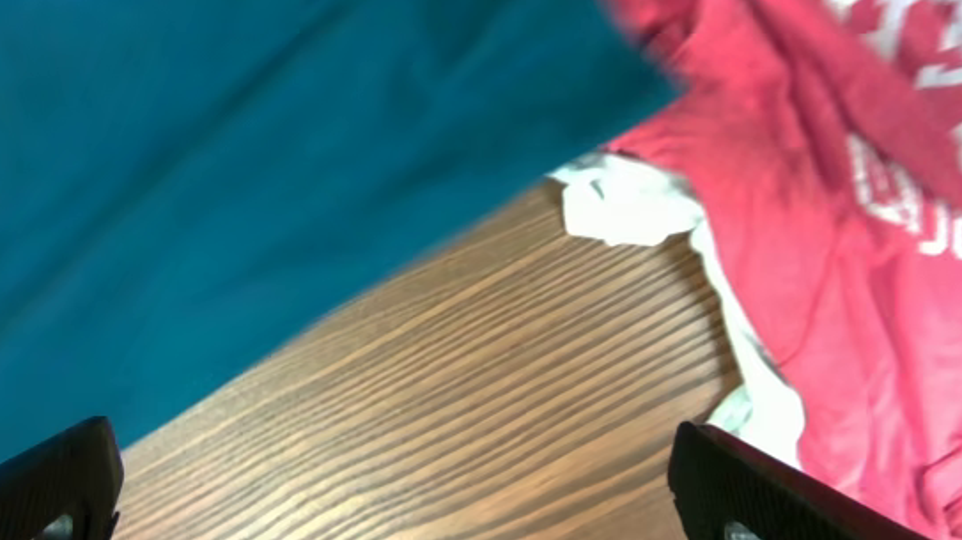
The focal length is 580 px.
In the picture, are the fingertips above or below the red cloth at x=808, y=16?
below
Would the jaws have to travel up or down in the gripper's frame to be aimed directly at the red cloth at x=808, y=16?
up
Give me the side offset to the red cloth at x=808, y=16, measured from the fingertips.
7.1 in right
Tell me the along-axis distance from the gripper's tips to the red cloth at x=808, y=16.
8.2 in
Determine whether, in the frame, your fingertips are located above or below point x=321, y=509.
above
